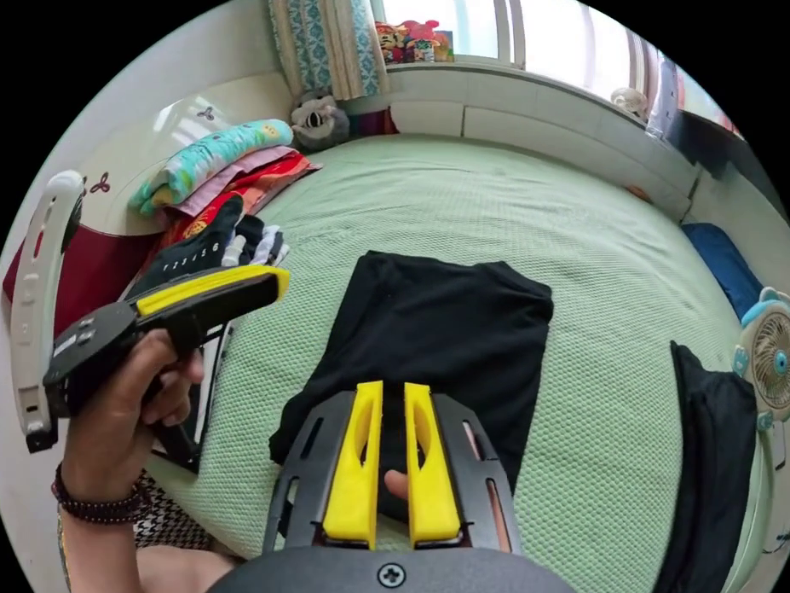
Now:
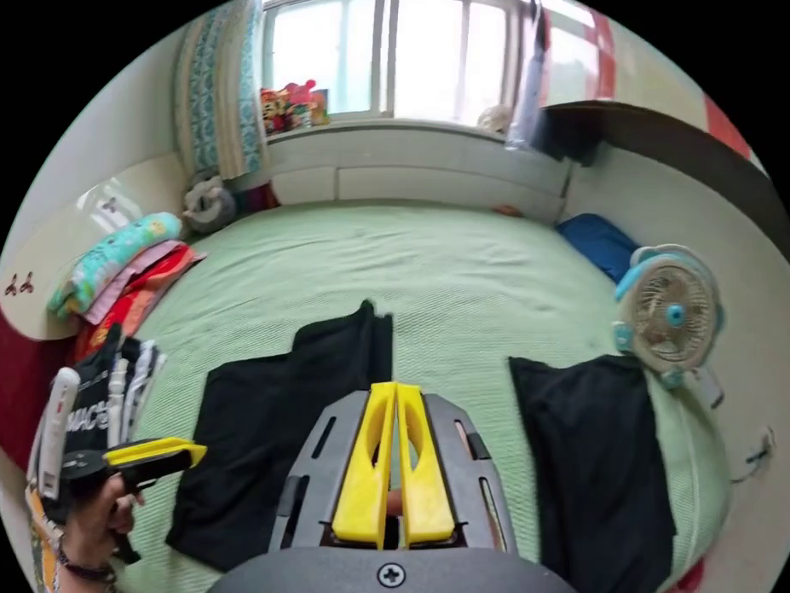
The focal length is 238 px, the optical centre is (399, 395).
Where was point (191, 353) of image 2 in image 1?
[326, 247]
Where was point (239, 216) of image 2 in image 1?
[353, 137]
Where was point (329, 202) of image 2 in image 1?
[454, 138]
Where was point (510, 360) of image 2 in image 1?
[672, 344]
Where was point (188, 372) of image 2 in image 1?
[325, 265]
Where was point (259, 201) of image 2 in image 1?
[375, 126]
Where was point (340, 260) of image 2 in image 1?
[493, 192]
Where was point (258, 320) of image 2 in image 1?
[414, 226]
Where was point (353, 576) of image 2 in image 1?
on the gripper
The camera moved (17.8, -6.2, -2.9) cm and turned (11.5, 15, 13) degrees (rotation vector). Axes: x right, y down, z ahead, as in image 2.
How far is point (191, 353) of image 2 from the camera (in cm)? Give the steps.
In image 1: (326, 247)
Lens distortion: too large to triangulate
Depth by eye ≈ 42.5 cm
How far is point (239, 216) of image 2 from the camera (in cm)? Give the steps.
In image 1: (353, 137)
Lens distortion: too large to triangulate
Depth by eye ≈ 108.7 cm
